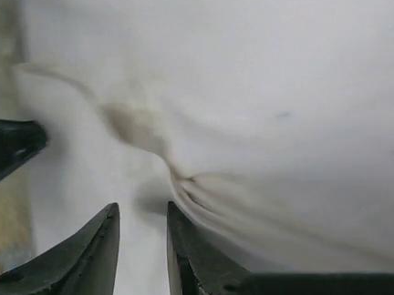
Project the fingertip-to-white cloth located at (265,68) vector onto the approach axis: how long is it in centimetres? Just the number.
1.8
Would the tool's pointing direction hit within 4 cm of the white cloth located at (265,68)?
Nope.
